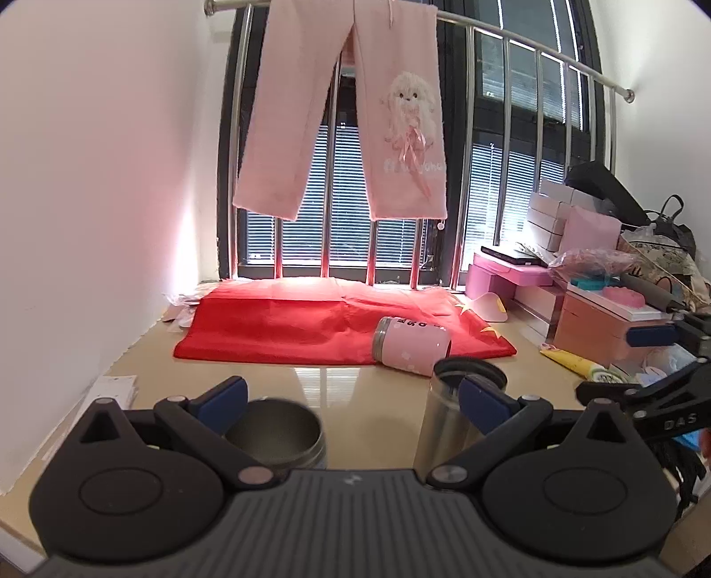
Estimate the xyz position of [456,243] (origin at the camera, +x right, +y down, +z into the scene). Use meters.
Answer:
(0.306, -0.163, 0.962)

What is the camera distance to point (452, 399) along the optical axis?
0.236 metres

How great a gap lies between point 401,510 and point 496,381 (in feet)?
0.727

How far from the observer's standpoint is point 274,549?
0.039 meters

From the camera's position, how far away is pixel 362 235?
3.050 feet

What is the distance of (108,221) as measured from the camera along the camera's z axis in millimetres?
439

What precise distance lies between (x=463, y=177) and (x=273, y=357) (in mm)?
724

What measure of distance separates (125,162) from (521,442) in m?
0.668

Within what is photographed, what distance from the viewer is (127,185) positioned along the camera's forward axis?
1.588ft

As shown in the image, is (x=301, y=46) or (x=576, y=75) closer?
(x=301, y=46)

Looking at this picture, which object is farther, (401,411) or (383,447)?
(401,411)

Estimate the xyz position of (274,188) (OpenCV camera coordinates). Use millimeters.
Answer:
(-189, -256, 733)

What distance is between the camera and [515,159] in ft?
2.913

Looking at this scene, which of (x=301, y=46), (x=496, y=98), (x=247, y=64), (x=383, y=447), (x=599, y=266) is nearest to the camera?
(x=383, y=447)

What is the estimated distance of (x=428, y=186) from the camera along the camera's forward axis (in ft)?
2.515

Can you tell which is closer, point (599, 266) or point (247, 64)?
point (599, 266)

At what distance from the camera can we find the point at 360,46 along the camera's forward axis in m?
0.672

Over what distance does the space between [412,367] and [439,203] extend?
46.4 centimetres

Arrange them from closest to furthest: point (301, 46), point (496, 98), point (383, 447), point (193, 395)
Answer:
point (383, 447), point (193, 395), point (301, 46), point (496, 98)

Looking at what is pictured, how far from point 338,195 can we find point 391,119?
10.09 inches

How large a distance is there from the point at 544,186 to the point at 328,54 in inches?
28.51

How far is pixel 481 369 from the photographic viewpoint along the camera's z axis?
0.258 m

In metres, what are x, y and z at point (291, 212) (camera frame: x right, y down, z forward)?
(-0.151, -0.202, 0.762)
